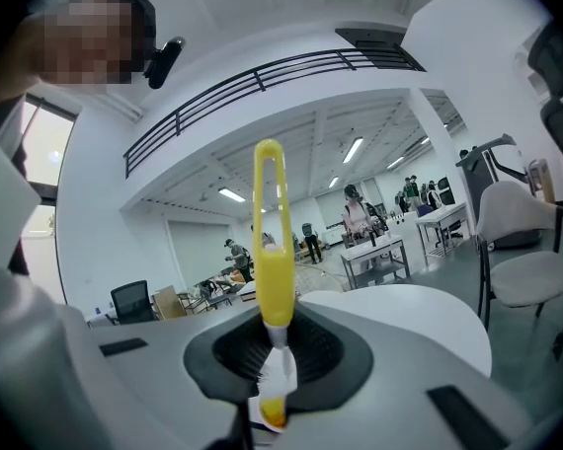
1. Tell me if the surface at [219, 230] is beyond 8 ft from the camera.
Yes.
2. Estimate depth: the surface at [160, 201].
About 9.8 ft.
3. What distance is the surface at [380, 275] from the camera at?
About 4.7 ft.
